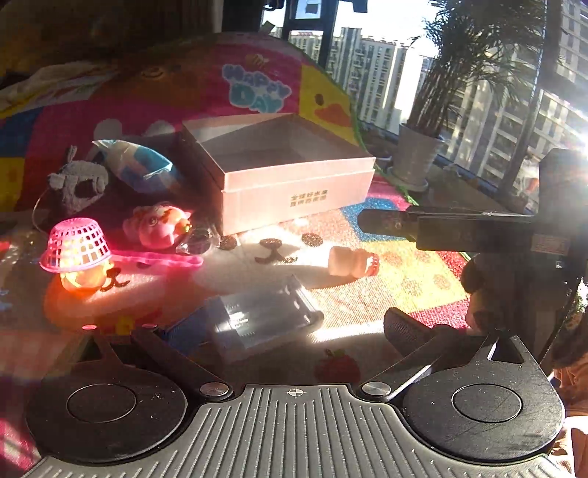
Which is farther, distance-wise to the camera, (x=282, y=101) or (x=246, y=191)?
(x=282, y=101)

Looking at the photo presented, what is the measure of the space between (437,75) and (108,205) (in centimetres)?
184.4

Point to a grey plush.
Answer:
(74, 183)

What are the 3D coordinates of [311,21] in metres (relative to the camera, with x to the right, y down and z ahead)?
(0.167, -2.242, 2.124)

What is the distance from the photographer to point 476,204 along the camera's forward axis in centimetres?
153.9

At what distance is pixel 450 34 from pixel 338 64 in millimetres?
1317

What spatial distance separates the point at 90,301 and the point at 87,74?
61.1 centimetres

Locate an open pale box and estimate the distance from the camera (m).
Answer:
(294,183), 0.270 m

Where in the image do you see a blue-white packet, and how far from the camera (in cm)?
(135, 165), 24.2 cm

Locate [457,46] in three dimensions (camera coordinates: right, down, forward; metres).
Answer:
(1.018, -1.225, 1.155)

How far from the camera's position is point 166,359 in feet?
0.236

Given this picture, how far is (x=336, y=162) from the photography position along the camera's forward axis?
28.7 cm

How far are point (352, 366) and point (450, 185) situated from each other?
179.3cm

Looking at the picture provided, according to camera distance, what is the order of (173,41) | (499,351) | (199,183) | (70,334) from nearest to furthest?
(499,351)
(70,334)
(199,183)
(173,41)

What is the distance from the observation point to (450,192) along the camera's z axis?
1.599 metres

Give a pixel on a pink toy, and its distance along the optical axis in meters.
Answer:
(158, 224), 0.210 meters

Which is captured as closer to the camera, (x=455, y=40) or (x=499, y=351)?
(x=499, y=351)

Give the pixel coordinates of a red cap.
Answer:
(374, 264)

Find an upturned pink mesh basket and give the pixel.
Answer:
(75,246)

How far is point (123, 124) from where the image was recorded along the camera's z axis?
325 mm

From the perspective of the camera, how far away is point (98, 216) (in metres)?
0.220

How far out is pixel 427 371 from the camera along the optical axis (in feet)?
0.220

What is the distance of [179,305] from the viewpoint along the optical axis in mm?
191
